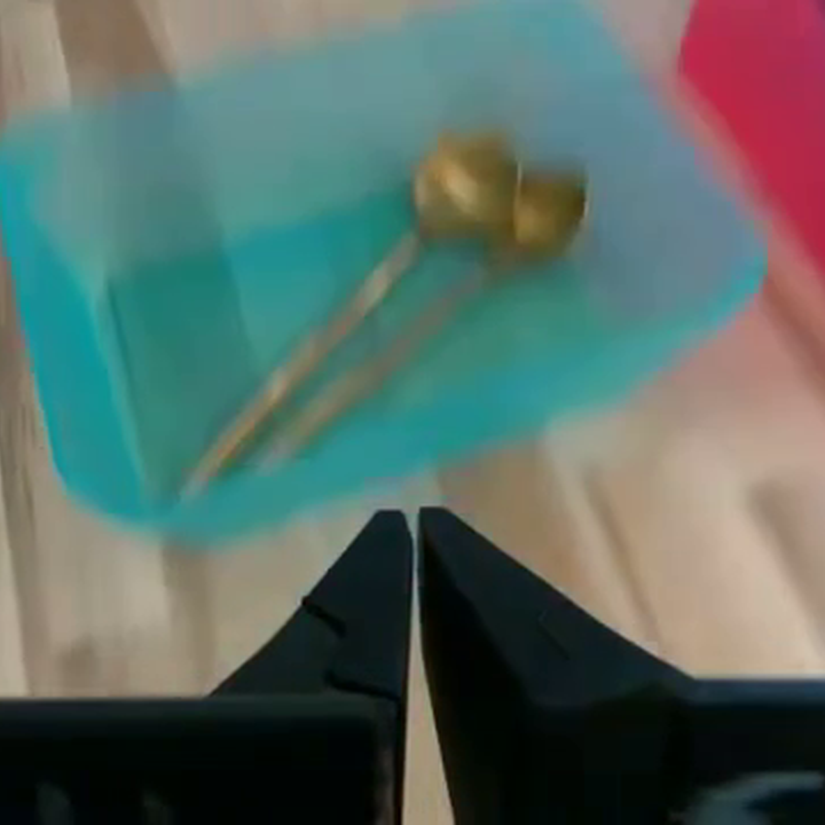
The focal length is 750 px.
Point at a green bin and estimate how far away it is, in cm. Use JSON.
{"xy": [351, 273], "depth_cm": 26.8}
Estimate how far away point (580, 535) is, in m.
0.231
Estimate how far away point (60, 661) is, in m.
0.214
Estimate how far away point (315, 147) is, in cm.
25.8
